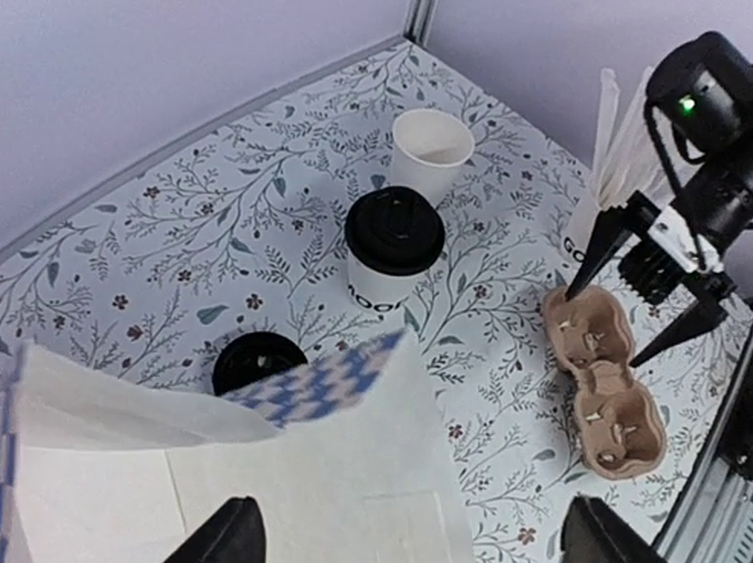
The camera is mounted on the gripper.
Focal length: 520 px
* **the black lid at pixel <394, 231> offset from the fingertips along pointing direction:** 349 millimetres
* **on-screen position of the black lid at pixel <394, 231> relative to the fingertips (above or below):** above
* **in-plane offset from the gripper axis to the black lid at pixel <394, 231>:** left: 17 millimetres; down: 79 millimetres
